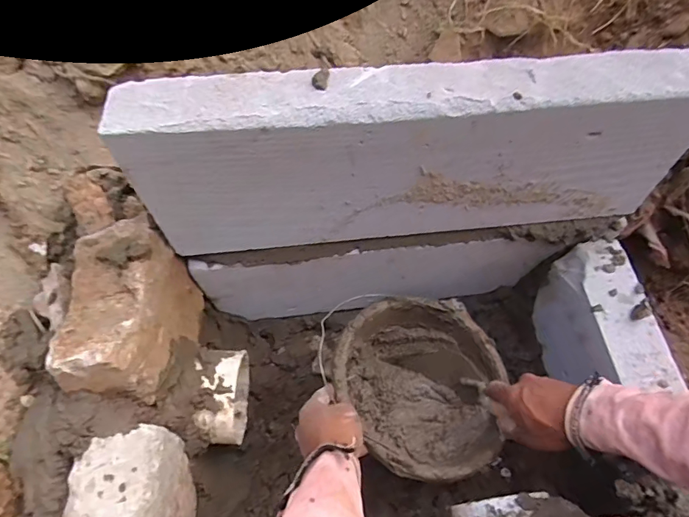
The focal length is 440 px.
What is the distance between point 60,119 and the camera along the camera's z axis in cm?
58.3

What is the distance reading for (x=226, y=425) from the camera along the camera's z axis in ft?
1.786

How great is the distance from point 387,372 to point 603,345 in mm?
284

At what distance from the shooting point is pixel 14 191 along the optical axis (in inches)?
22.10

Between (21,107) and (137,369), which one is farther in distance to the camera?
(21,107)

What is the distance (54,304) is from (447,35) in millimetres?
601

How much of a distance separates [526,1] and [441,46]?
12.1 centimetres

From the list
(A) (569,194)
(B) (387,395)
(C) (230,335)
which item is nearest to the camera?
(A) (569,194)

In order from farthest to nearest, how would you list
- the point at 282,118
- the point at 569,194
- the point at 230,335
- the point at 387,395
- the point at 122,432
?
the point at 230,335 > the point at 387,395 > the point at 569,194 > the point at 122,432 > the point at 282,118

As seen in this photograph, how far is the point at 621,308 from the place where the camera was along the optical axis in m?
0.527

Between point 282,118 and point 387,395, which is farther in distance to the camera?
point 387,395

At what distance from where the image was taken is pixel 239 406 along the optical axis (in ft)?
2.096

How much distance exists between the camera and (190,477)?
553 millimetres

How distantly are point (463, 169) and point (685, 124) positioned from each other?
0.244m

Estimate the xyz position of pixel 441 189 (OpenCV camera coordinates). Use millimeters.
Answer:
(111, -79, 496)

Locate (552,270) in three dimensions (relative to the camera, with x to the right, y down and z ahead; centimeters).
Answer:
(31.0, 1.8, 63.4)

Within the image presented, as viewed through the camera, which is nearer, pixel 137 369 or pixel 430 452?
pixel 137 369

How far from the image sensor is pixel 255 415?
70.4 centimetres

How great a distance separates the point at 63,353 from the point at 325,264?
0.304 m

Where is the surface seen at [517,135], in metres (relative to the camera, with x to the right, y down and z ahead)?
(0.177, -0.125, 0.437)

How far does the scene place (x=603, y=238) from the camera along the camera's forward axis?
1.947 ft

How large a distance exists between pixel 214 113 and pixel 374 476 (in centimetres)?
51.3

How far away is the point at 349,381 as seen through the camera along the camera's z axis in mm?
614
